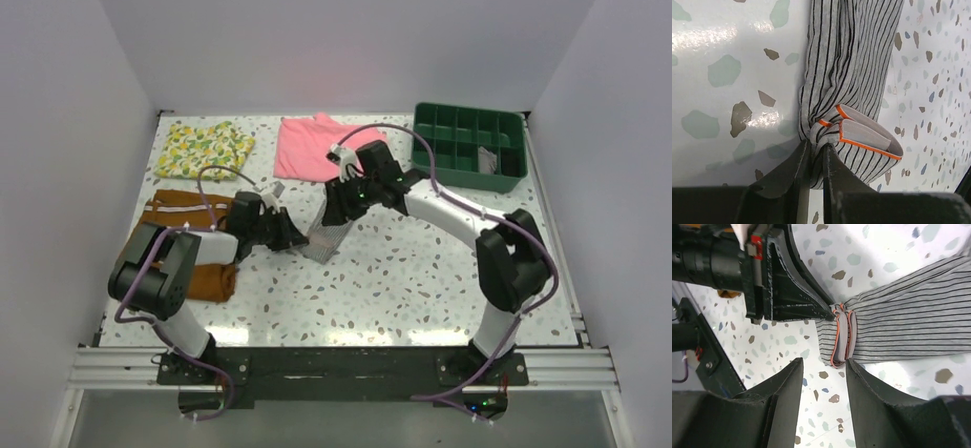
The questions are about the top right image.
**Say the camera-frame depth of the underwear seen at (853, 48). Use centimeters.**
16.3

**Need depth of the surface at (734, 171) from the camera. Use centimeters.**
12.7

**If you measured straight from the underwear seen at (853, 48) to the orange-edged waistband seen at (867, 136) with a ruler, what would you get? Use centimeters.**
6.8

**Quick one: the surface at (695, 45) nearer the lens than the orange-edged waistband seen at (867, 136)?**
yes

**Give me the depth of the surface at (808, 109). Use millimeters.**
149

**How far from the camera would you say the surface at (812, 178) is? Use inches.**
6.0

